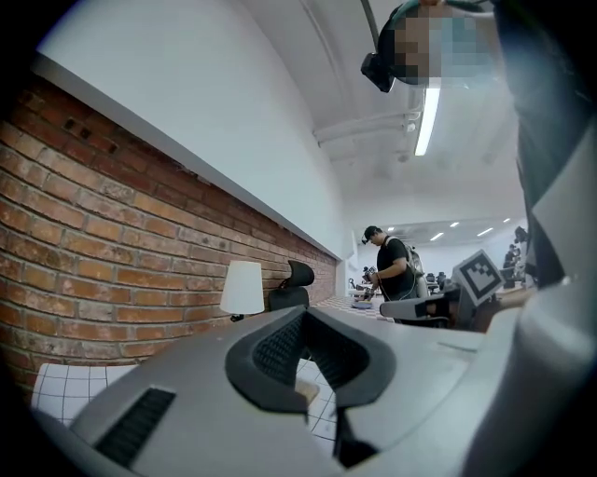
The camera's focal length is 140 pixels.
Where along the depth axis is the lamp @ (243, 288), counting from the camera? Report lengths in cm. Estimated at 42.6 cm.
Of the surface at (191, 203) and the surface at (417, 229), which is a longer way from the camera? The more distant is the surface at (417, 229).
Which is closer to where the photo was taken from, the surface at (332, 233) or the surface at (276, 314)? Pretty sure it's the surface at (276, 314).
Depth of the surface at (294, 109) from the viewer? Report lengths in cm. The camera is 105.7 cm from the surface at (294, 109).
depth of the surface at (284, 313)
Report lengths in cm. It's 9.6 cm away.
